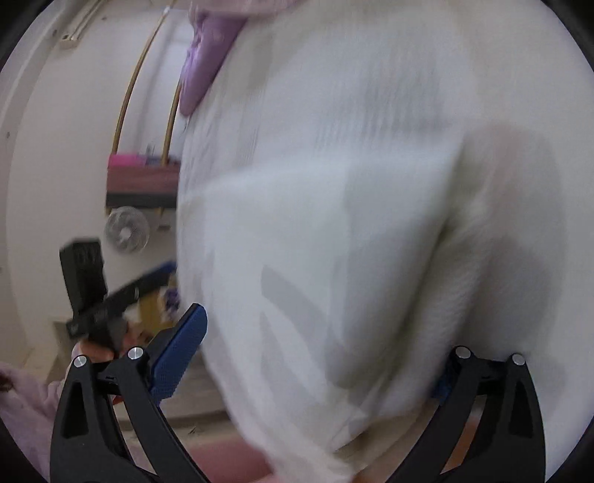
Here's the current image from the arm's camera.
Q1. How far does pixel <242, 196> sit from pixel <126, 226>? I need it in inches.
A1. ~65.9 inches

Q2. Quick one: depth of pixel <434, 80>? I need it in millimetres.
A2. ~74 millimetres

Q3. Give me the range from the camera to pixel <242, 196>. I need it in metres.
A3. ~0.272 metres

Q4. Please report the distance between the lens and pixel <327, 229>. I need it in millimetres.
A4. ~141 millimetres

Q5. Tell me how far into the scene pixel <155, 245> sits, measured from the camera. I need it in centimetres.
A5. ~168.3 centimetres

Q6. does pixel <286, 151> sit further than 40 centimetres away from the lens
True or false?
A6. false

